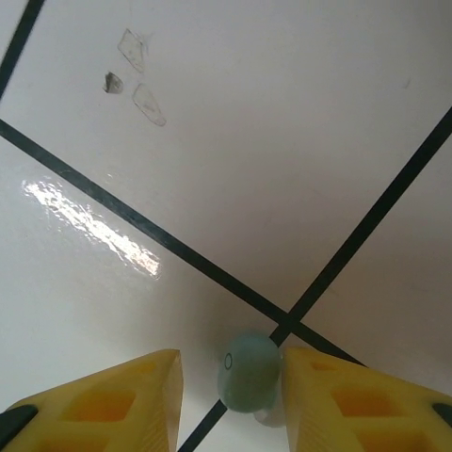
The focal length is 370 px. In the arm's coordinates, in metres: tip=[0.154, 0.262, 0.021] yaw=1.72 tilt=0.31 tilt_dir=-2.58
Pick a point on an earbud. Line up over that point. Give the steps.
Earbud: at (250, 374)
Where the gripper would land: (233, 358)
Gap right in the image ≈ 0.005 m
Gap up in the image ≈ -0.003 m
Image right, in the arm's axes = (cos(yaw), sin(yaw)) = (cos(1.72), sin(1.72)) = (-0.149, 0.989)
Image up, in the arm's axes = (-sin(yaw), cos(yaw)) = (-0.989, -0.149)
Move = gap right × image right + gap up × image up = 0.005 × (-0.149, 0.989) + (-0.003) × (-0.989, -0.149) = (0.002, 0.005) m
Target = tip + move = (0.154, 0.262) + (0.002, 0.005) = (0.156, 0.267) m
Distance to move = √(0.002² + 0.005²) = 0.005 m
Lined up already (within 0.02 m)? 0.005 < 0.02, so yes
